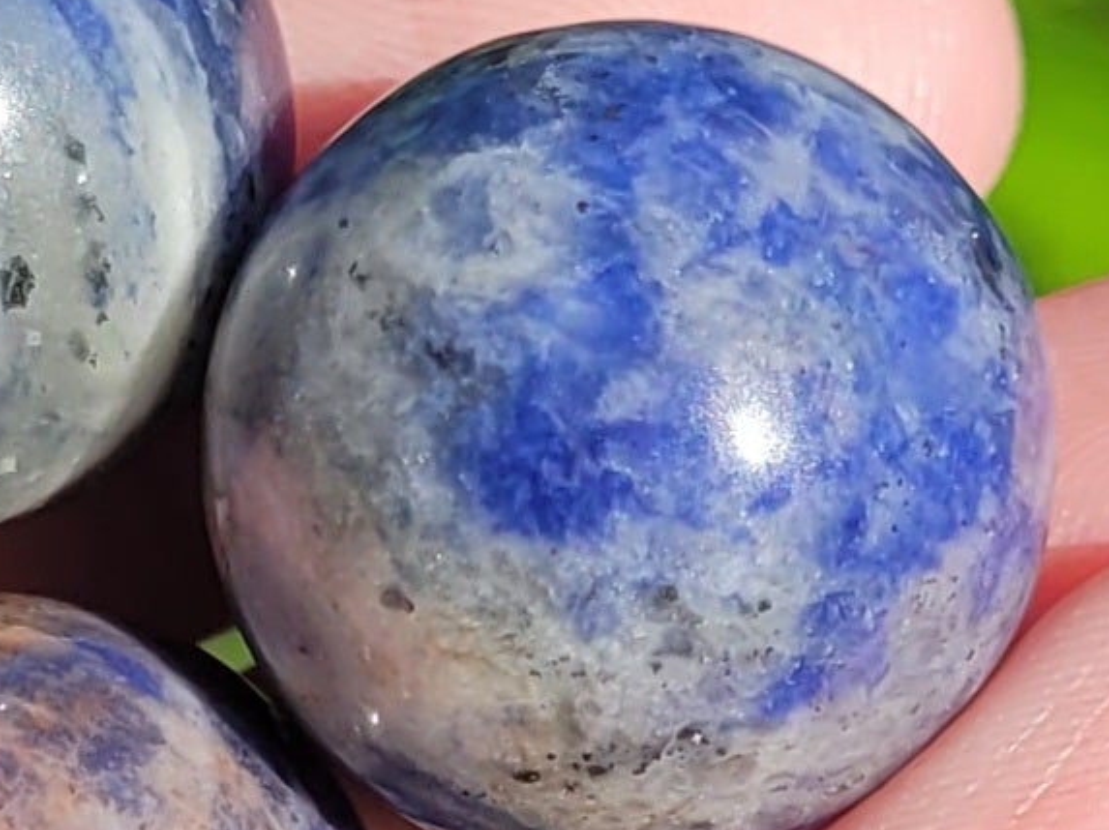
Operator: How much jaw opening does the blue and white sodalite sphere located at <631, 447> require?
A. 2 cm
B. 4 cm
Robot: A.
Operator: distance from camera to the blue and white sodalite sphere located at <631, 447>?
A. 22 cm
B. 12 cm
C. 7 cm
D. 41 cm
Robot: B.
